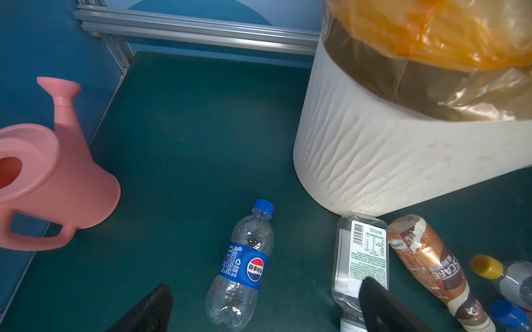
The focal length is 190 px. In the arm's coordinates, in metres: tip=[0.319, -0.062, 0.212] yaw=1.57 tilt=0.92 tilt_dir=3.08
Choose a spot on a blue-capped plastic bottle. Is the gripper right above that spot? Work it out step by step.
Blue-capped plastic bottle: pixel (231, 296)
Going straight down, the gripper lands at: (250, 285)
Gap right in the image ≈ -0.023 m
Gap up in the image ≈ -0.011 m
Image right, in the arm's axes = (cos(yaw), sin(yaw)) = (cos(1.57), sin(1.57)) = (0.001, 1.000)
Image up, in the arm's axes = (-sin(yaw), cos(yaw)) = (-1.000, 0.001)
Move = gap right × image right + gap up × image up = -0.023 × (0.001, 1.000) + (-0.011) × (-1.000, 0.001) = (0.011, -0.023) m
Target = tip + move = (0.319, -0.062) + (0.011, -0.023) = (0.330, -0.085) m
Length of the move = √(0.011² + (-0.023)²) = 0.025 m
Lined up (within 0.02 m)? 0.025 ≥ 0.02, so no
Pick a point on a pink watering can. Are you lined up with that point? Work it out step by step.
Pink watering can: pixel (56, 187)
Going straight down, the gripper lands at: (250, 285)
Gap right in the image ≈ -0.225 m
Gap up in the image ≈ 0.098 m
Image right, in the arm's axes = (cos(yaw), sin(yaw)) = (cos(1.57), sin(1.57)) = (0.001, 1.000)
Image up, in the arm's axes = (-sin(yaw), cos(yaw)) = (-1.000, 0.001)
Move = gap right × image right + gap up × image up = -0.225 × (0.001, 1.000) + 0.098 × (-1.000, 0.001) = (-0.098, -0.225) m
Target = tip + move = (0.319, -0.062) + (-0.098, -0.225) = (0.221, -0.287) m
Length of the move = √((-0.098)² + (-0.225)²) = 0.245 m
Lined up (within 0.02 m)? 0.245 ≥ 0.02, so no
